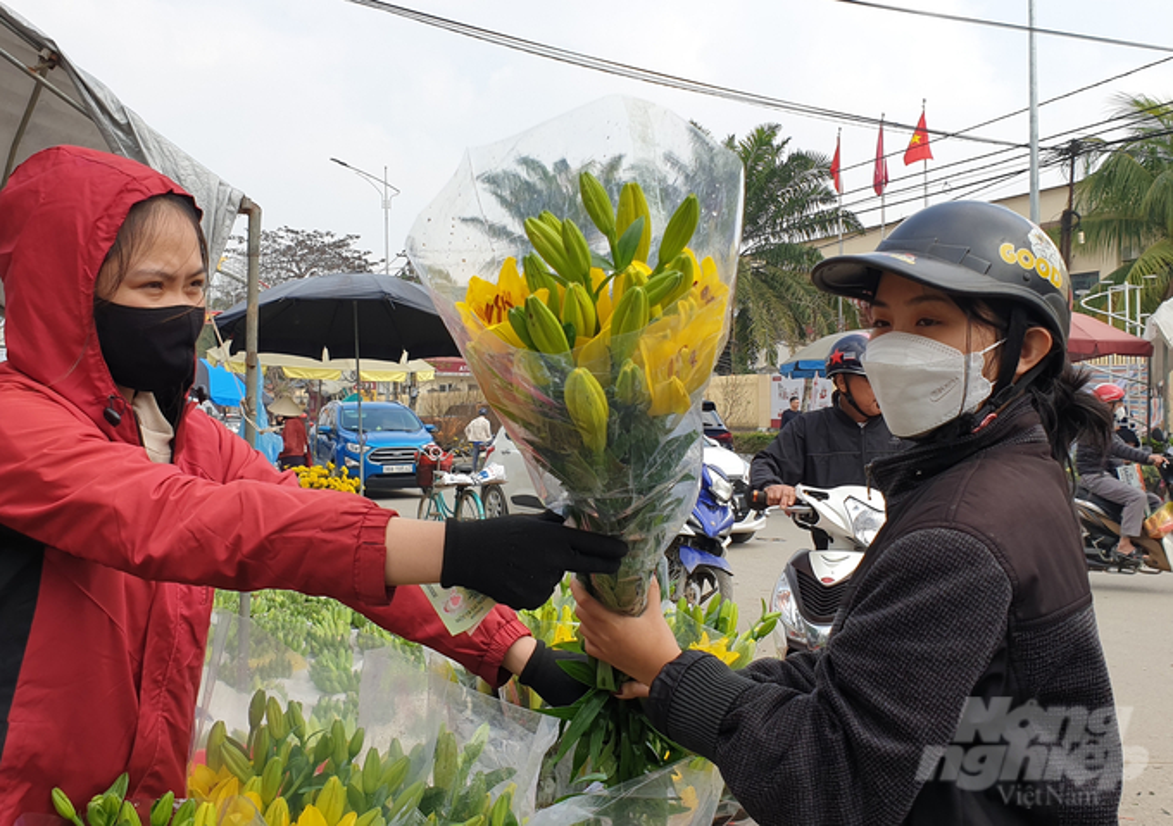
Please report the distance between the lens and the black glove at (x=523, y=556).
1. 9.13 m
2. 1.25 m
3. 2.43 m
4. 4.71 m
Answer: 2
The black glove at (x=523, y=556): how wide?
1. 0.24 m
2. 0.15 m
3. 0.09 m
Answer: 3
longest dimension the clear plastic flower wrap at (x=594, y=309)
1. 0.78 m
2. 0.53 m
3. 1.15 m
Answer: 2
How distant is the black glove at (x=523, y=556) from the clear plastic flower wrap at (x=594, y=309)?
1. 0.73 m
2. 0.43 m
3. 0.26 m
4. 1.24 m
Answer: 3
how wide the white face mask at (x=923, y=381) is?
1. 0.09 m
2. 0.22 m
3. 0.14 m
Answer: 3
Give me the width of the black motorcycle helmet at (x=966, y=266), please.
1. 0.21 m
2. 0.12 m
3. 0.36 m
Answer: 1
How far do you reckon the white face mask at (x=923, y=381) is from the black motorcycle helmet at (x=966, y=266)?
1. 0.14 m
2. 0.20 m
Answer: 1
